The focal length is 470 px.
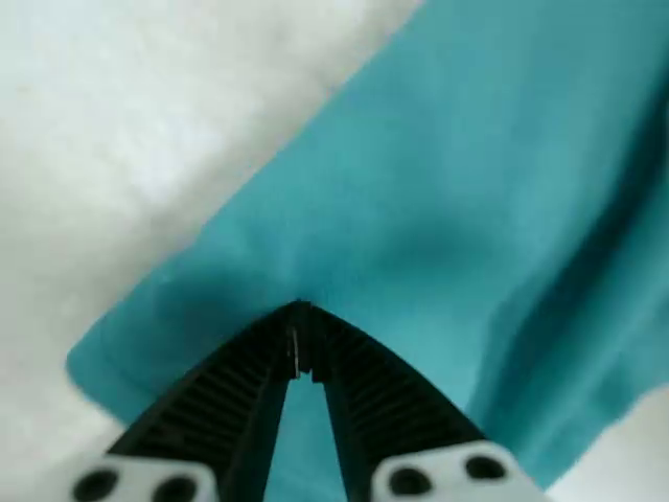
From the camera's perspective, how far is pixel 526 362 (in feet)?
0.50

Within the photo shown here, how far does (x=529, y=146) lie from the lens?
0.12m

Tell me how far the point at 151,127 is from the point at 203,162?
0.046 feet

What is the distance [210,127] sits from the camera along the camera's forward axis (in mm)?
111

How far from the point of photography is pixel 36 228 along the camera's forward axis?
120 millimetres

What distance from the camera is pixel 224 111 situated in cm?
11.0

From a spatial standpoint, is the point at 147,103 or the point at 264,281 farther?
the point at 264,281

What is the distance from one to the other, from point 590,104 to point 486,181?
3.0 cm

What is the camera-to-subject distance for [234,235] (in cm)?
12.4

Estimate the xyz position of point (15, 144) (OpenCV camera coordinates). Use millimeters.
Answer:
(-75, -25, 111)

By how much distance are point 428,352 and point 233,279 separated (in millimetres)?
64

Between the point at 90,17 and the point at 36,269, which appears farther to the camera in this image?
the point at 36,269

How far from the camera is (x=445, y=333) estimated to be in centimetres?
14.4

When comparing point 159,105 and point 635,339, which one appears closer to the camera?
point 159,105

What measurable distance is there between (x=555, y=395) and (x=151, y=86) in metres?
0.15

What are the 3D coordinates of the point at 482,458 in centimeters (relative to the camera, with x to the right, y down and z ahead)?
(2.4, 3.4, 7.8)

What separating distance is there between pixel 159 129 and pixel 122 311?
0.05 metres

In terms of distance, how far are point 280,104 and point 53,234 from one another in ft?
0.22

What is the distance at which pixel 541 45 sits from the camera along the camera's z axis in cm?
10.8

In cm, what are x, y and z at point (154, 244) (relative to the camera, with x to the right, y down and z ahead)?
(-4.7, -0.2, 12.4)

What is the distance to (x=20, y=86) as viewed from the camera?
0.10 m
